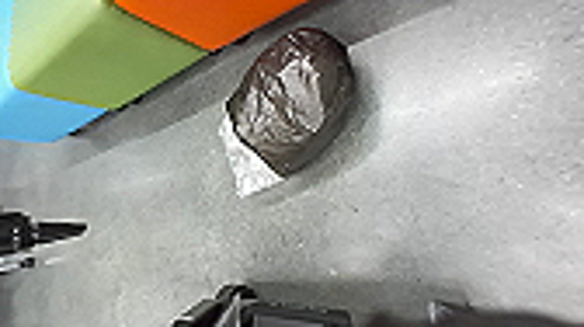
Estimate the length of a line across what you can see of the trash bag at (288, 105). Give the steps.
Real size ≈ 31.3 cm
Endpoints: (250, 149), (343, 45)
Size in the image = sqrt((343 - 250)^2 + (149 - 45)^2) = 140 px
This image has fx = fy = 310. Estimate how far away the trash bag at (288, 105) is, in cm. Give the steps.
Depth = focal length * real size / size in the image = 310 * 31.3 / 140 = 69.3 cm
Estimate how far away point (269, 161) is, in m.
0.757
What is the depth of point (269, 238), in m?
0.950
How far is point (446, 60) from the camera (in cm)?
72.4
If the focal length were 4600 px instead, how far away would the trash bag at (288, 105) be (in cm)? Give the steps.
Depth = focal length * real size / size in the image = 4600 * 31.3 / 140 = 1028.4 cm
